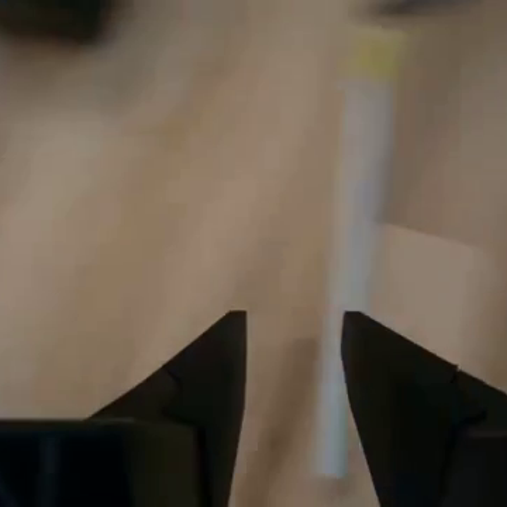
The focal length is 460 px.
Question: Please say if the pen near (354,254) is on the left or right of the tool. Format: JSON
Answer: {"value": "right"}

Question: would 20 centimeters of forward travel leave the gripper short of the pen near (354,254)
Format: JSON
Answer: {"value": false}

